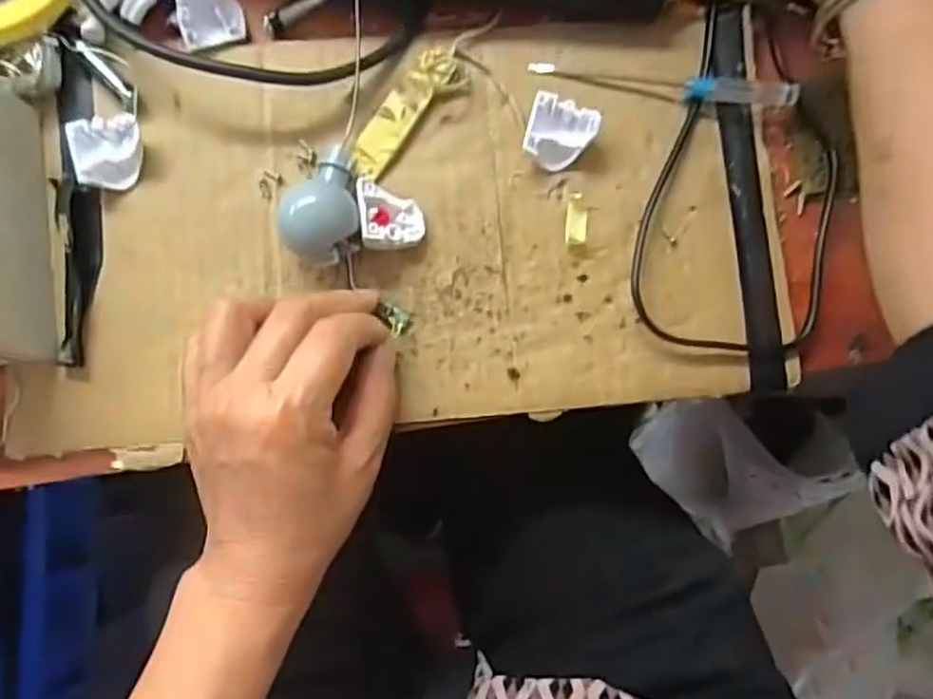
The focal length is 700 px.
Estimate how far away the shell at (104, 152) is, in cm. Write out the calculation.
Opposite edges: (120, 113), (120, 192)
Physical span parallel to the image plane ≈ 3.7 cm
Apparent span = 192 - 113 = 79 px
Distance = focal length × physical span / apparent span = 700 × 3.7 / 79 = 32.8 cm
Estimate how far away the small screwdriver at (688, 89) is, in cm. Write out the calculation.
Opposite edges: (528, 72), (800, 92)
Physical span parallel to the image plane ≈ 13.2 cm
Apparent span = √((800 - 528)² + (92 - 72)²) = 273 px
Distance = focal length × physical span / apparent span = 700 × 13.2 / 273 = 33.8 cm
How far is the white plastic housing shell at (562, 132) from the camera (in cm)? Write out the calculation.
Opposite edges: (572, 100), (545, 171)
Physical span parallel to the image plane ≈ 3.6 cm
Apparent span = √((572 - 545)² + (171 - 100)²) = 76 px
Distance = focal length × physical span / apparent span = 700 × 3.6 / 76 = 33.2 cm
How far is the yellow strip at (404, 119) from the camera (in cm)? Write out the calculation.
Opposite edges: (458, 59), (357, 172)
Physical span parallel to the image plane ≈ 7.3 cm
Apparent span = √((458 - 357)² + (172 - 59)²) = 152 px
Distance = focal length × physical span / apparent span = 700 × 7.3 / 152 = 33.6 cm
